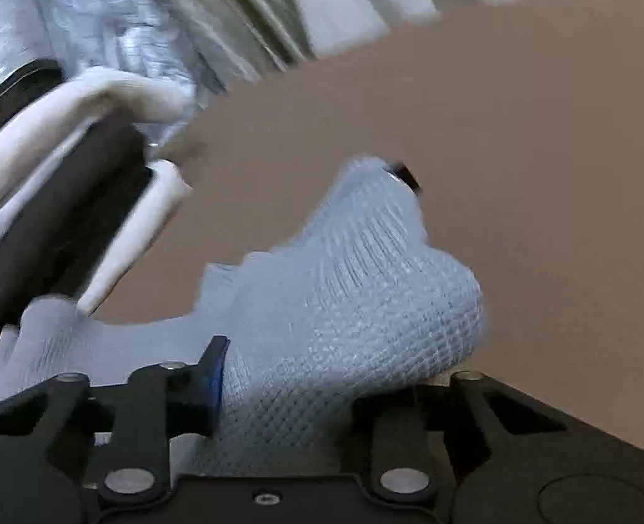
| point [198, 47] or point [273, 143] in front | point [273, 143] |
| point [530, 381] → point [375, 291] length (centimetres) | 10.3 |
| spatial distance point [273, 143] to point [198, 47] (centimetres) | 75.6 |
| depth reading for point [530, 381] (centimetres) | 16.2 |
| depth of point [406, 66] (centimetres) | 48.2 |
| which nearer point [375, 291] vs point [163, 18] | point [375, 291] |
